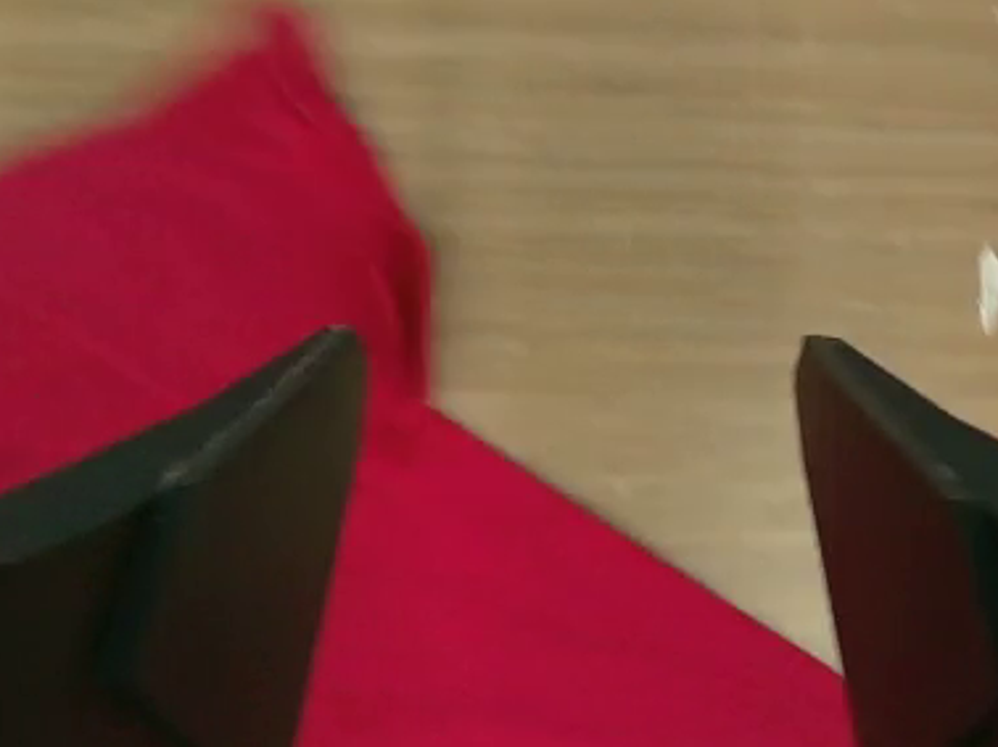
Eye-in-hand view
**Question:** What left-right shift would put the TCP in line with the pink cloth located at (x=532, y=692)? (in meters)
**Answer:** The lateral offset of the pink cloth located at (x=532, y=692) from the gripper fingertips is 0.018 m left.

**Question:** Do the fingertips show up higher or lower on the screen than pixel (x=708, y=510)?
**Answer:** In the shot, the fingertips appear higher than pixel (x=708, y=510).

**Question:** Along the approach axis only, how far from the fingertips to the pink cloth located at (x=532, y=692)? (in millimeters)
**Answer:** The forward offset of the pink cloth located at (x=532, y=692) from the gripper's fingertips along the gripper's axis is 22 mm.

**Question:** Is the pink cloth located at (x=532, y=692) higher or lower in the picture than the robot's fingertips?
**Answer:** In the picture, the pink cloth located at (x=532, y=692) appears lower than the robot's fingertips.

